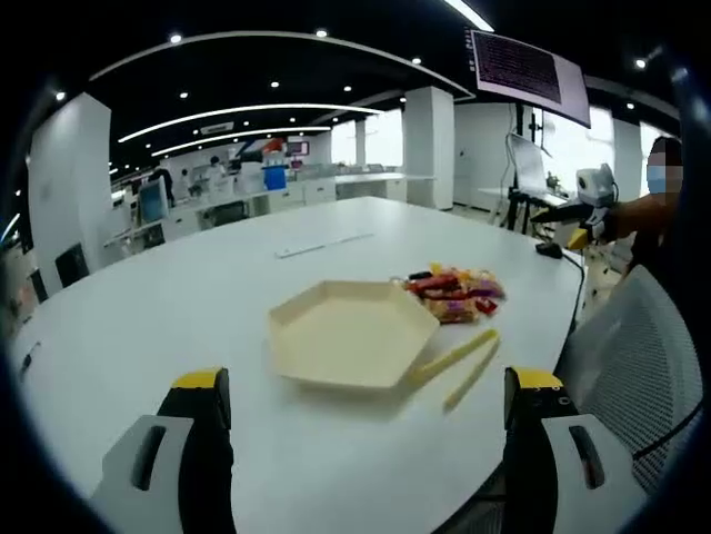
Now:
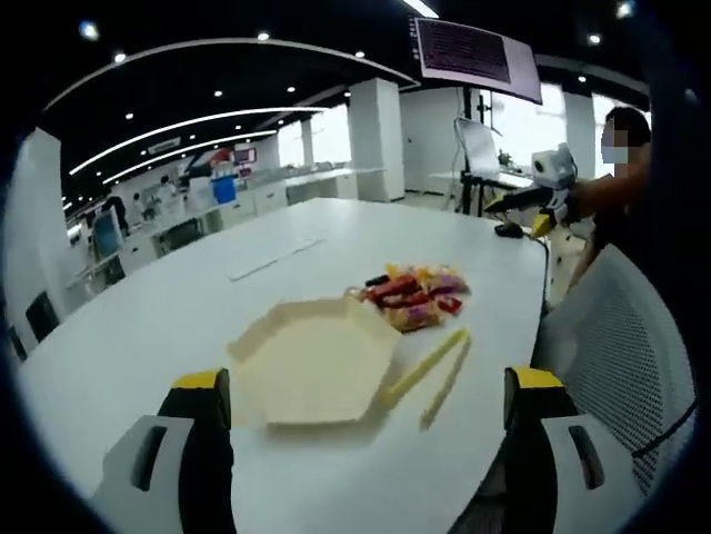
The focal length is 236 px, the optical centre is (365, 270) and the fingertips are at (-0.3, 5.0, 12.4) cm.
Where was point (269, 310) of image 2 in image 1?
[315, 285]
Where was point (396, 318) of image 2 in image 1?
[435, 308]
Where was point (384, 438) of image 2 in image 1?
[408, 417]
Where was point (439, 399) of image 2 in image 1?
[464, 388]
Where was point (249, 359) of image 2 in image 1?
[290, 325]
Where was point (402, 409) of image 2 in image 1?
[428, 392]
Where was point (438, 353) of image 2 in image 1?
[469, 346]
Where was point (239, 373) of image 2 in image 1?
[278, 336]
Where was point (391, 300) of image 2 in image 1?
[432, 294]
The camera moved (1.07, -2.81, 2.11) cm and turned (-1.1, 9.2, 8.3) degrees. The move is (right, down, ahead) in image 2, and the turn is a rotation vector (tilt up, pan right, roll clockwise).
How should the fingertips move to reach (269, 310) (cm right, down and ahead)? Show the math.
Same point in image 1: (315, 285)
Lens distortion: too large to triangulate
Estimated depth ~ 33.0 cm
Right of the camera ~ -14.4 cm
Down from the camera ~ 6.1 cm
From the fingertips = (right, down, depth) - fingertips = (-14.4, 6.1, 33.0) - (-0.3, 5.0, 12.4) = (-14.1, 1.1, 20.6) cm
If I closed now, would that point be between the fingertips? no
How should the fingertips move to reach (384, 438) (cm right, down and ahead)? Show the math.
Same point in image 1: (408, 417)
Lens distortion: too large to triangulate
Estimated depth ~ 18.4 cm
Right of the camera ~ 1.9 cm
Down from the camera ~ 16.2 cm
From the fingertips = (right, down, depth) - fingertips = (1.9, 16.2, 18.4) - (-0.3, 5.0, 12.4) = (2.2, 11.2, 6.0) cm
If I closed now, would that point be between the fingertips? no
